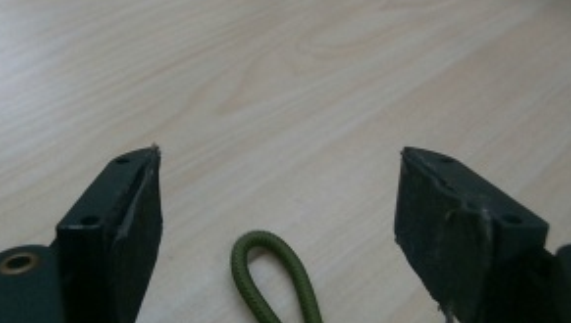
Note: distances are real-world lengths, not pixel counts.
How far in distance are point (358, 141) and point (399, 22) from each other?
12.0 cm

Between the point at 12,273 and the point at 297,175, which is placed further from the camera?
the point at 297,175

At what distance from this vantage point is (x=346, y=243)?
19.7cm

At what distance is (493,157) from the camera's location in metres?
0.238

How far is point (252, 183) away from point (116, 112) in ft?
0.287

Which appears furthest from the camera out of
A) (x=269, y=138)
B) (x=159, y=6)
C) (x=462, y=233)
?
(x=159, y=6)

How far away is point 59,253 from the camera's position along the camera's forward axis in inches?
2.62

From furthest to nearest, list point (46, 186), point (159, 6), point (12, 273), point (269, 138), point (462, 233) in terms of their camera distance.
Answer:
point (159, 6) → point (269, 138) → point (46, 186) → point (462, 233) → point (12, 273)

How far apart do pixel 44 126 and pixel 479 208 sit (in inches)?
8.50

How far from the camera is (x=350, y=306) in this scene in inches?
7.09

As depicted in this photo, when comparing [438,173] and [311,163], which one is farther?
[311,163]

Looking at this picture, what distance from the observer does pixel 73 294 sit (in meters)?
0.068

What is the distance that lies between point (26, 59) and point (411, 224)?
9.82 inches

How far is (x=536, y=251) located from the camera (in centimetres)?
7.4

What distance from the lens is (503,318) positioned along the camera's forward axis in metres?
0.077

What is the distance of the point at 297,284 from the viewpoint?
0.587 feet

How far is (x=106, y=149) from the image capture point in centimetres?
21.2

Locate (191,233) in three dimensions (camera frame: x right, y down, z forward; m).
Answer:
(-0.043, 0.033, 0.190)

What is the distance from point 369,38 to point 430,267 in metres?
0.227

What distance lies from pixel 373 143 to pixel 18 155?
18.5 centimetres

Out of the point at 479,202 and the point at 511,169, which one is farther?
the point at 511,169

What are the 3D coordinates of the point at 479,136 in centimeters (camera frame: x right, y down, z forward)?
(10.7, -1.4, 24.7)

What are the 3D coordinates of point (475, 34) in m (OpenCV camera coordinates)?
(0.132, -0.089, 0.307)
